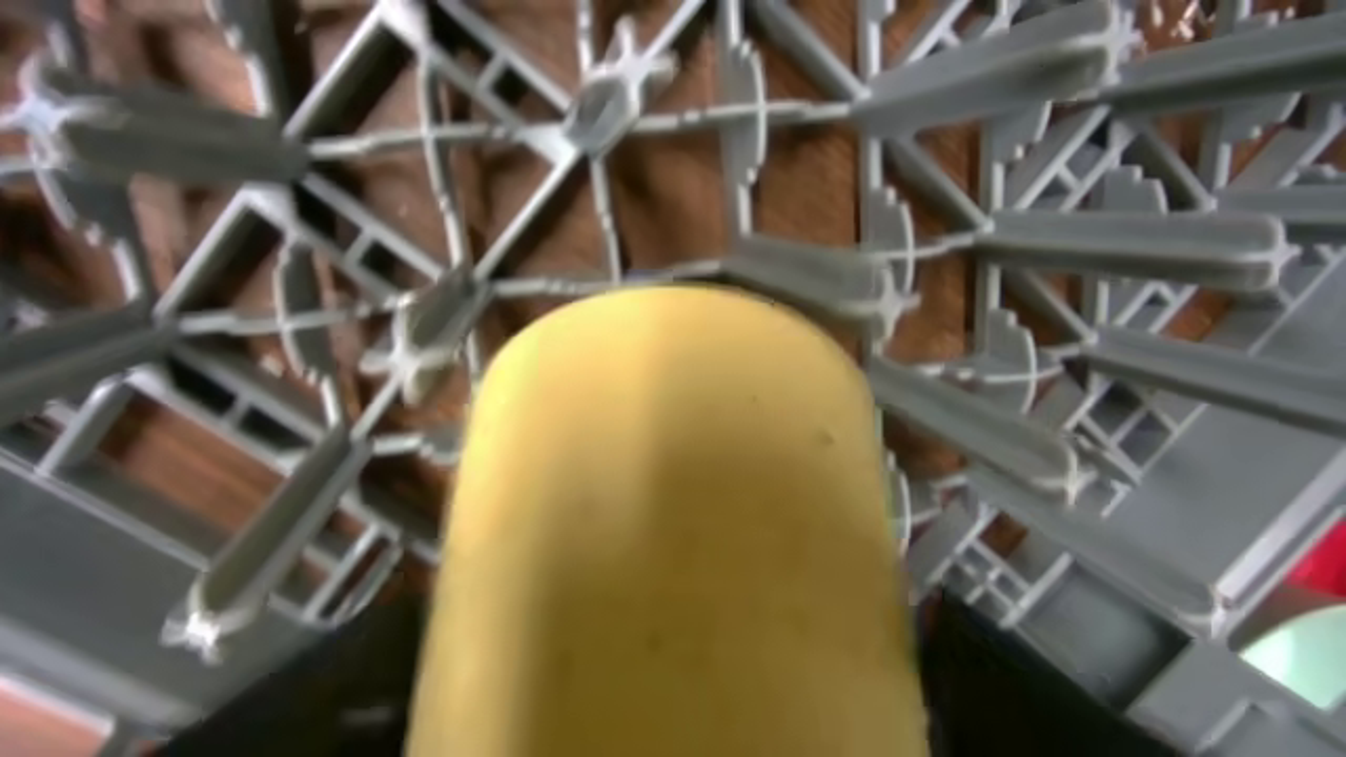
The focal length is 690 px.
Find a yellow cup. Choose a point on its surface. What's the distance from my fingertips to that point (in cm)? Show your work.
Where the fingertips would meet: at (667, 622), depth ≈ 9.5 cm
Yellow cup: at (663, 526), depth ≈ 7.8 cm
Ahead = object depth - fingertip depth = 7.8 - 9.5 = -1.7 cm
Right of the fingertips ≈ 0.0 cm
Down from the fingertips ≈ -1.7 cm
Straight-line distance = sqrt(ahead^2 + right^2 + down^2) = sqrt((-1.7)^2 + 0.0^2 + (-1.7)^2) = 2.4 cm
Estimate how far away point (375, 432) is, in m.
0.179
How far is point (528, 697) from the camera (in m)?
0.071
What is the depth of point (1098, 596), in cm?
22.0
